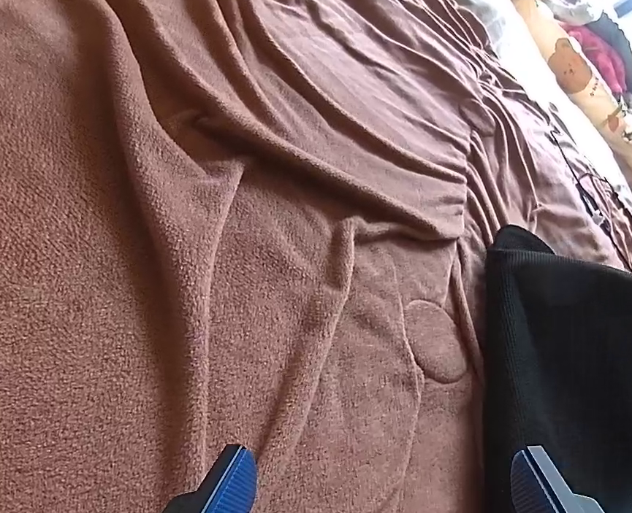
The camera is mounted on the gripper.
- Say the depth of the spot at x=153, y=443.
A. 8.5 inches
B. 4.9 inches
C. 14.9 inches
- B
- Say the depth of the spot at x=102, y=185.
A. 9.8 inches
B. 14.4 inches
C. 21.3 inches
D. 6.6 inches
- D
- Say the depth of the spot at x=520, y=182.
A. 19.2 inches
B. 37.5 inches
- A
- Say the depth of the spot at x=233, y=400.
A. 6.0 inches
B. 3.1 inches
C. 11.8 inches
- A
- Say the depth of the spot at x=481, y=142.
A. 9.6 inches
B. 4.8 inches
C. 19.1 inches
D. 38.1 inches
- C
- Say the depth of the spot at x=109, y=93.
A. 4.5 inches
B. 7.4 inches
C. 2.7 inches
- B
